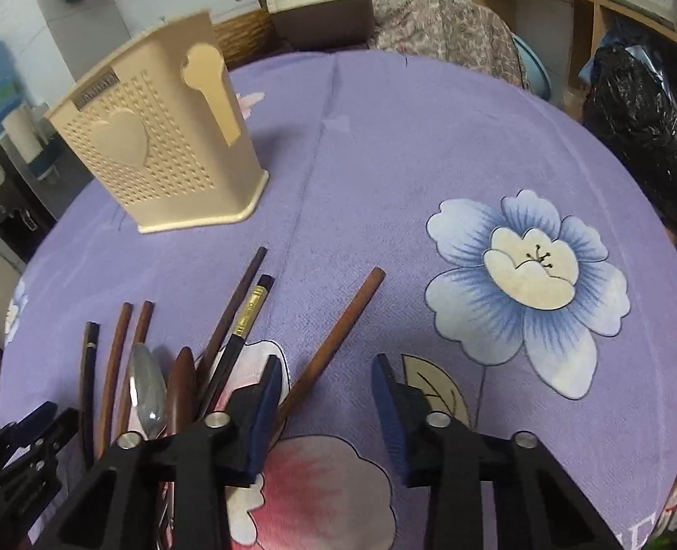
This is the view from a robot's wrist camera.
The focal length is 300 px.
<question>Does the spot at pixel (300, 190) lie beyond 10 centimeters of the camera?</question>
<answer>Yep.</answer>
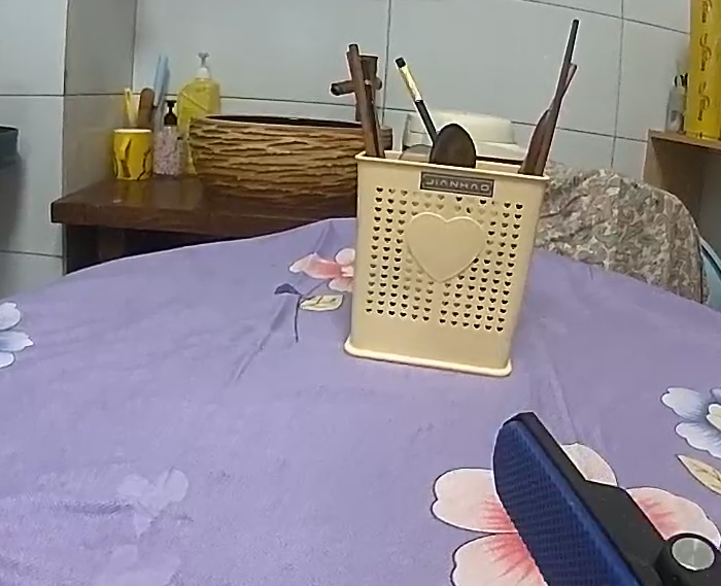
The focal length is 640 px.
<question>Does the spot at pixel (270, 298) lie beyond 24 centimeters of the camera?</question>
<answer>Yep.</answer>
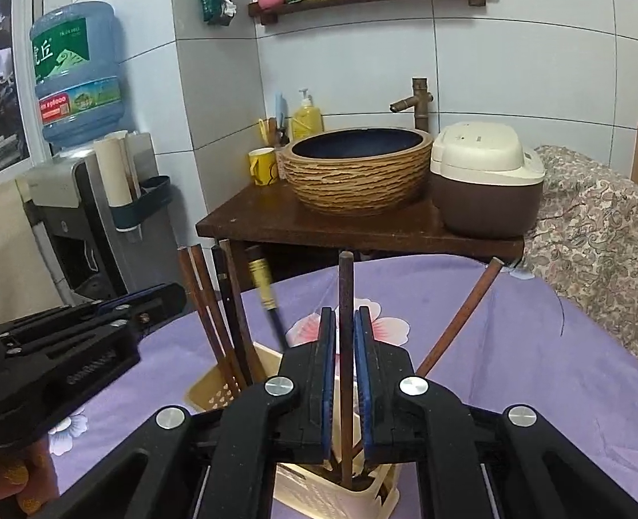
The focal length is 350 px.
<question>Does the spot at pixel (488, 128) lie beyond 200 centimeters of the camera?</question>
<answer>Nope.</answer>
